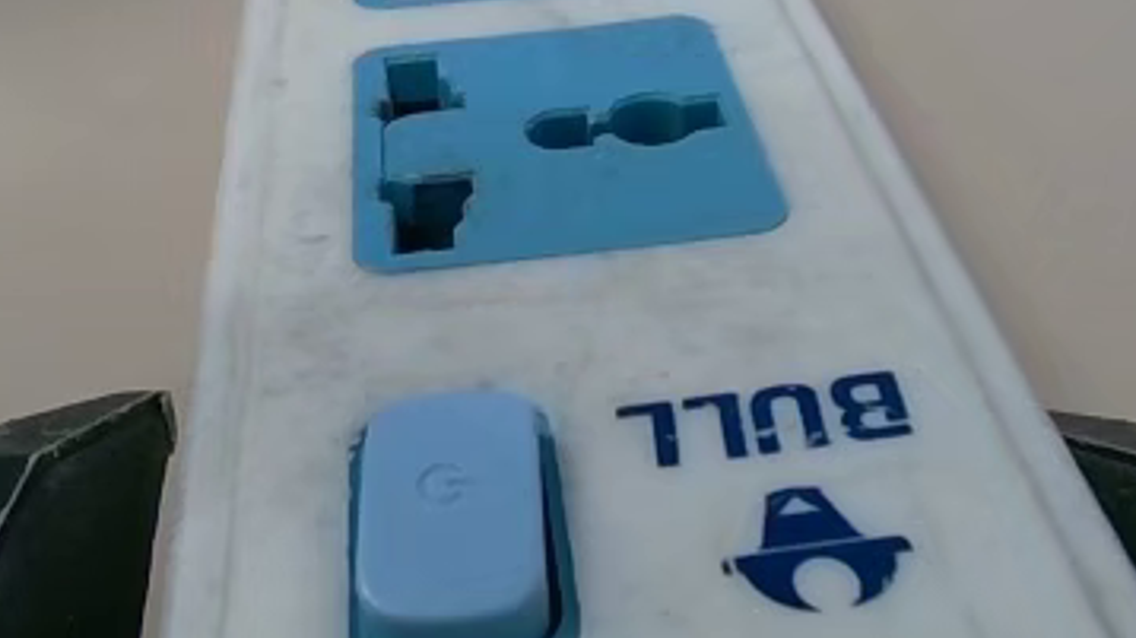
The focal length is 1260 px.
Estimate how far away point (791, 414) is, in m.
0.077
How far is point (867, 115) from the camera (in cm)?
10.2
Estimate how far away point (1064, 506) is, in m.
0.071
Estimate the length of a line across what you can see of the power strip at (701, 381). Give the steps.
Physical size ≈ 5.6 cm
Opposite edges: (206, 312), (1051, 430)
Size in pixels = √((1051 − 206)² + (430 − 312)²) = 853 px
